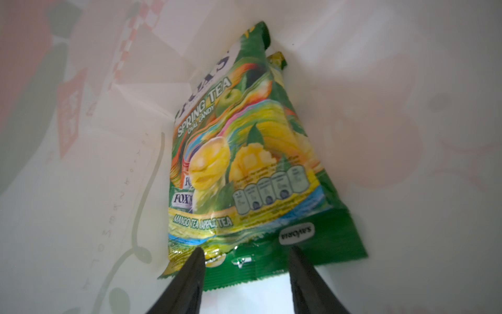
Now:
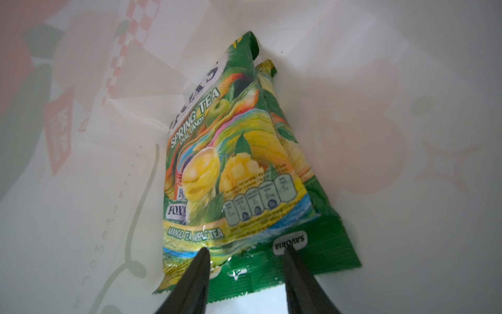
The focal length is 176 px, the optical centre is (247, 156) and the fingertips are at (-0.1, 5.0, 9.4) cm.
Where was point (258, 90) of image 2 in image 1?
[271, 81]
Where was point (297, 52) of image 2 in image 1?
[308, 45]
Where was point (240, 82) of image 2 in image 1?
[253, 72]
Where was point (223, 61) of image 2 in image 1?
[235, 50]
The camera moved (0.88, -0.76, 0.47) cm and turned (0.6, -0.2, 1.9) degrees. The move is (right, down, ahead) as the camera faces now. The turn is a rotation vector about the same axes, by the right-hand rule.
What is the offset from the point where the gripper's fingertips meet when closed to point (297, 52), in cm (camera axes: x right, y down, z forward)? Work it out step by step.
Same point in image 1: (308, 45)
Lens distortion: small
Without the rotation = (308, 45) rotated by (-0.6, 0.2, -1.9) degrees = (305, 45)
Disparity in x = 305 - 297 = 8 px, too small to triangulate
Depth: about 15.0 cm
Right of the camera: about 4.3 cm
Down from the camera: about -8.3 cm
Offset = (right, down, depth) - fingertips = (4.3, -8.3, 15.0) - (-0.1, 5.0, 9.4) = (4.4, -13.3, 5.6) cm
If I closed now, would that point be between the fingertips? no
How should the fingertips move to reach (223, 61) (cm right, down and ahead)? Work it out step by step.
Same point in image 1: (235, 50)
Lens distortion: small, but non-square pixels can throw off triangulation
Depth: about 14.9 cm
Right of the camera: about -2.0 cm
Down from the camera: about -7.5 cm
Offset = (right, down, depth) - fingertips = (-2.0, -7.5, 14.9) - (-0.1, 5.0, 9.4) = (-1.9, -12.5, 5.5) cm
If I closed now, would that point be between the fingertips? no
